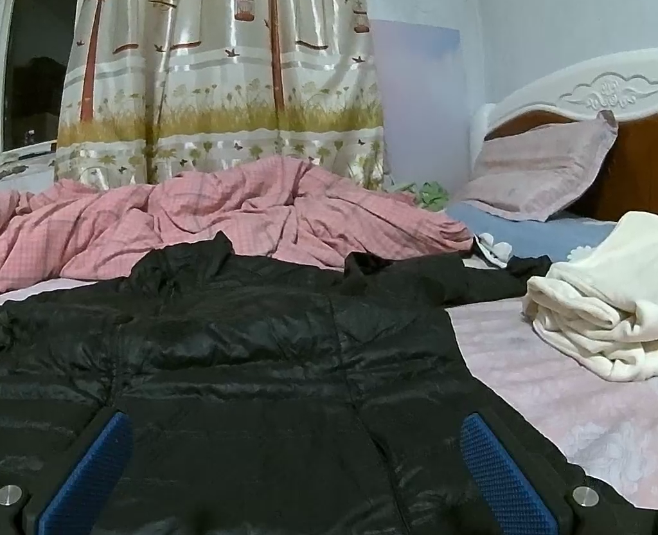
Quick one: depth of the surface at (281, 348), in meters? 0.306
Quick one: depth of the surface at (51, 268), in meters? 0.646
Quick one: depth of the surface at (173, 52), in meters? 1.178
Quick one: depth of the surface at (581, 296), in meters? 0.349
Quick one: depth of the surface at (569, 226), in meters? 0.656
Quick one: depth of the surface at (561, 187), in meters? 0.771
